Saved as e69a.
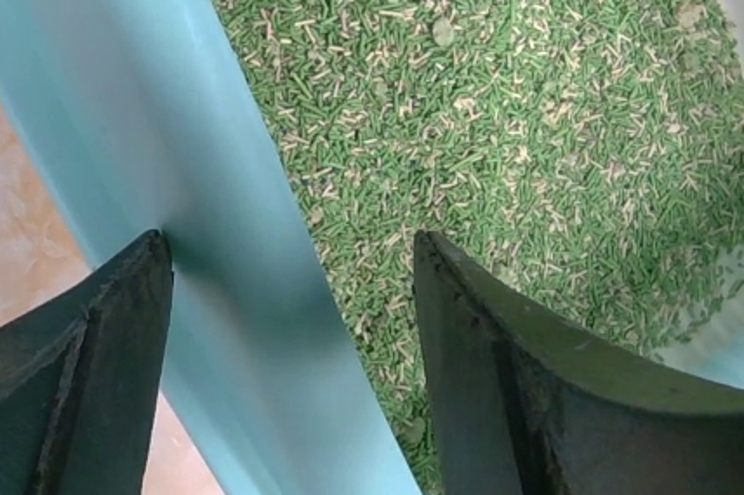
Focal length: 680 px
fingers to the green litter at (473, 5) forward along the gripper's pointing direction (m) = 0.140
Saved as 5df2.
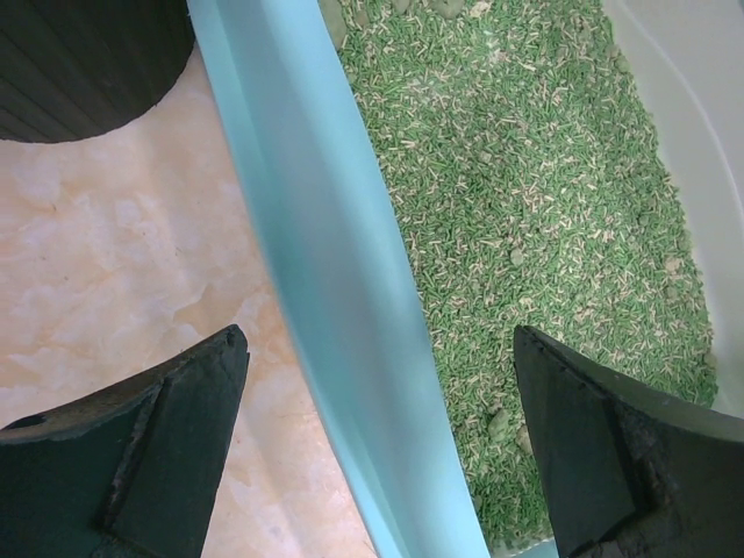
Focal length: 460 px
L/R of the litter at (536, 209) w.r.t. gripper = right
